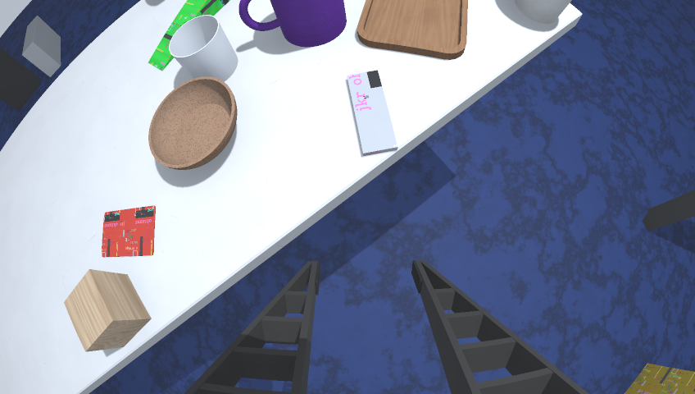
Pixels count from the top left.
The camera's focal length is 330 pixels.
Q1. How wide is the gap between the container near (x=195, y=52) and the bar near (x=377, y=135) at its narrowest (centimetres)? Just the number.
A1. 13

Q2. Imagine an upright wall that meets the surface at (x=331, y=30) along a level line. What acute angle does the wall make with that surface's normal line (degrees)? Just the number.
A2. 90

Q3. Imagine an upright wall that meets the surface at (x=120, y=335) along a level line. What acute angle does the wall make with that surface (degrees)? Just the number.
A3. 0

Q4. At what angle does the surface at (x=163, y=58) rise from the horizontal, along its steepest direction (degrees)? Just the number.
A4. 15

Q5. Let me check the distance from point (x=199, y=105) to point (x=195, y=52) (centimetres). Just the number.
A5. 8

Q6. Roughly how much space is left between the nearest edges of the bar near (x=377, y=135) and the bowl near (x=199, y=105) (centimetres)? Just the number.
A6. 11

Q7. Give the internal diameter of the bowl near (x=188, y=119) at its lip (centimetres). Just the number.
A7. 10

